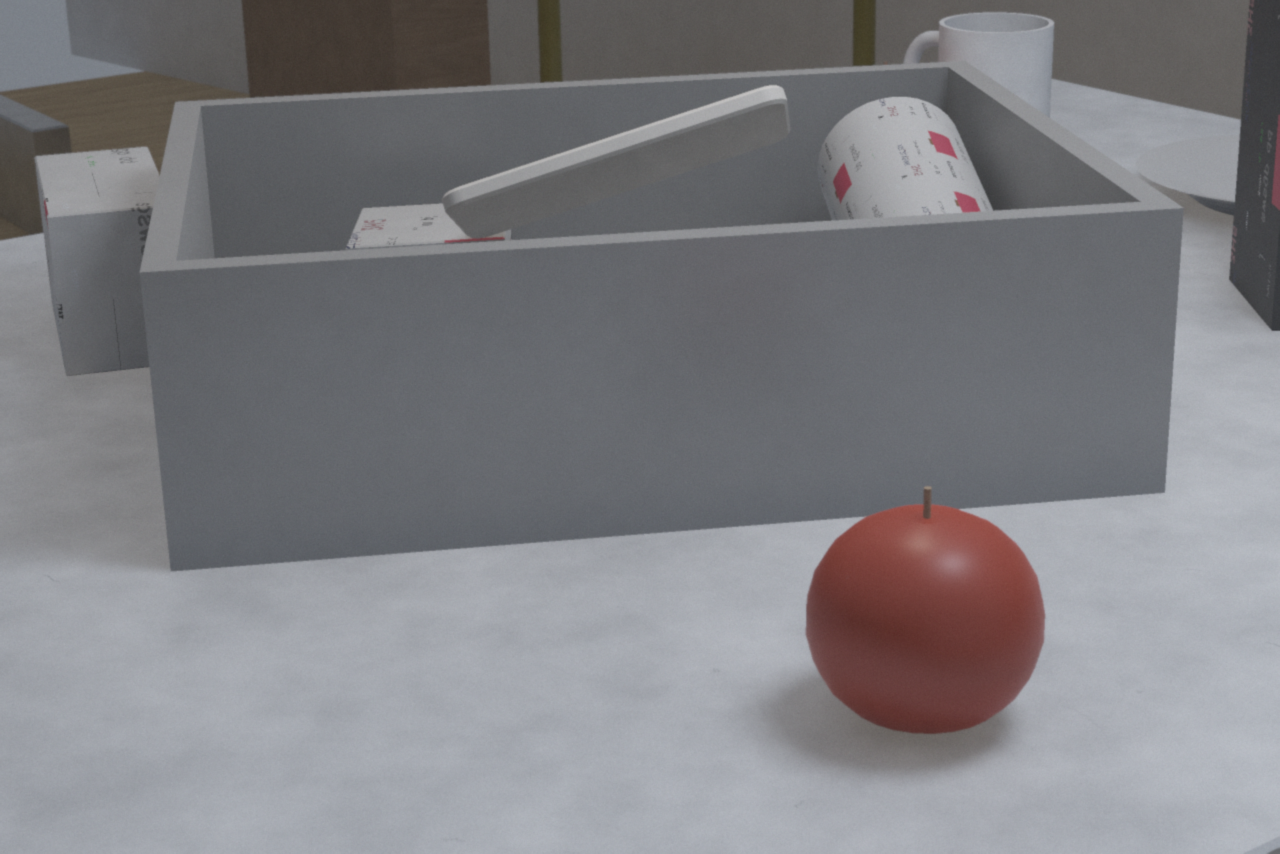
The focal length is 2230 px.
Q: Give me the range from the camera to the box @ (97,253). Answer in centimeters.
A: ~106.5 centimeters
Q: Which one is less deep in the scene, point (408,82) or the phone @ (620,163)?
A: the phone @ (620,163)
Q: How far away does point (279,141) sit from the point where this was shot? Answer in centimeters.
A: ~109.9 centimeters
